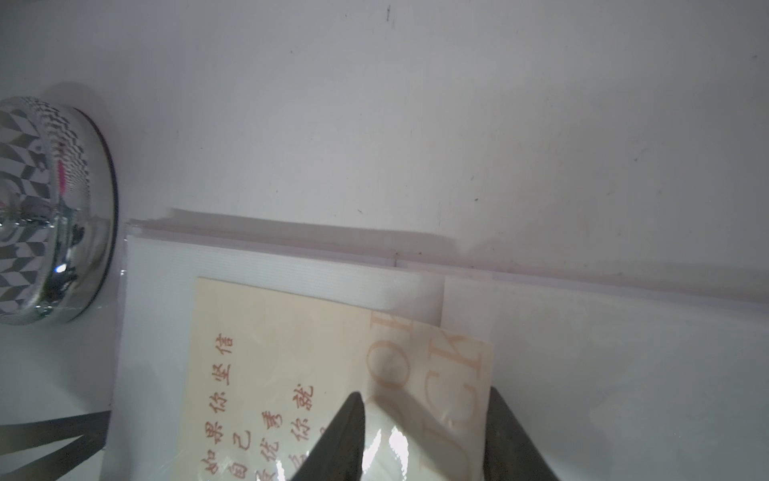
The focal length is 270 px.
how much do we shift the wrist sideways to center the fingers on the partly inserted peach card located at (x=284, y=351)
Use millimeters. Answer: left 54 mm
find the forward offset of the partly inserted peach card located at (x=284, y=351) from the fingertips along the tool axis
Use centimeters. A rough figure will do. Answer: 3 cm
